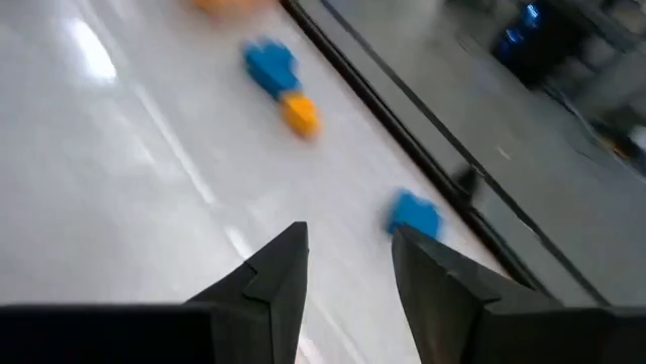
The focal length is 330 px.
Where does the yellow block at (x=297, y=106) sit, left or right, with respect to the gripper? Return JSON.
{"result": "left"}
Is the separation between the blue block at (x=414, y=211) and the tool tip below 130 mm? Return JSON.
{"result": false}
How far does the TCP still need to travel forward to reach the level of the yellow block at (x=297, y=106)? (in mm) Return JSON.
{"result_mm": 353}
